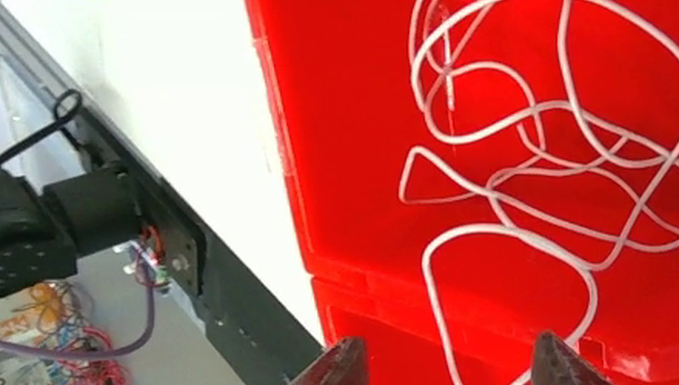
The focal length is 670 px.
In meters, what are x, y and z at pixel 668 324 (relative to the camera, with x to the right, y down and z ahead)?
(0.079, 0.031, 0.148)

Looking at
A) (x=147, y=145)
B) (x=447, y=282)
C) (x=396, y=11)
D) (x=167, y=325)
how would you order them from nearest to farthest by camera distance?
(x=447, y=282)
(x=396, y=11)
(x=147, y=145)
(x=167, y=325)

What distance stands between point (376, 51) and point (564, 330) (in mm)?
127

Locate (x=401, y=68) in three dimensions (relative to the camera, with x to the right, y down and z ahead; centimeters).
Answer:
(2.4, -4.5, 25.2)

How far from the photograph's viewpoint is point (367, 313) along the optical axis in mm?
227

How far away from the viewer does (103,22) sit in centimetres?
53.0

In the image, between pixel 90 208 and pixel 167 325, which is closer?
pixel 90 208

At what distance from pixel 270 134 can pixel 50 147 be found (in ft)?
1.446

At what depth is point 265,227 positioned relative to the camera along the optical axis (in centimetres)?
43.9

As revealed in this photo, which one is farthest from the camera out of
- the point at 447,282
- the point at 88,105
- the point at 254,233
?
the point at 88,105

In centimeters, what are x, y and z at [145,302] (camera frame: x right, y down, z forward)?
(-17.9, 10.5, 65.8)

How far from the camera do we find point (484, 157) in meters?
0.262

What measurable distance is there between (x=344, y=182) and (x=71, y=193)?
37.5cm

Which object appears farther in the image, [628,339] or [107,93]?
[107,93]

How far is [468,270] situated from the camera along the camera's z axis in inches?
7.87

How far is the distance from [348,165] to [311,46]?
42mm

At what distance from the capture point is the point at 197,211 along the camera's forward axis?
1.700 ft

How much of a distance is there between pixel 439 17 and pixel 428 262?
3.81 inches

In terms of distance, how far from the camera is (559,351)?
121 mm

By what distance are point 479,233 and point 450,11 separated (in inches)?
3.37

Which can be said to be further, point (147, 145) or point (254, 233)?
point (147, 145)

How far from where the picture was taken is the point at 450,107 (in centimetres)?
26.6

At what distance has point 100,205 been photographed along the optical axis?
559 millimetres
